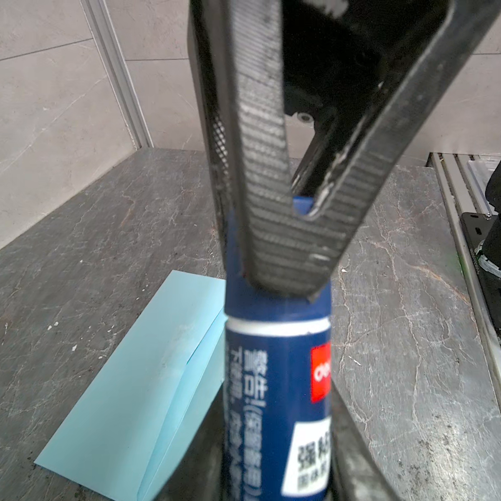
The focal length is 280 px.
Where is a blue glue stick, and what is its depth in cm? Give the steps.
Position in the image: (277, 381)
Edge pixels: (225, 360), (331, 361)
Size in pixels = sqrt((331 - 225)**2 + (361 - 360)**2) = 106 px
Physical size ~ 2.3 cm
Depth = focal length * physical size / size in pixels = 280 * 2.3 / 106 = 6.1 cm
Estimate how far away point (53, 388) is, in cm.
29.0
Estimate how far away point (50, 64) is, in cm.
53.8
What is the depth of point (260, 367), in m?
0.056
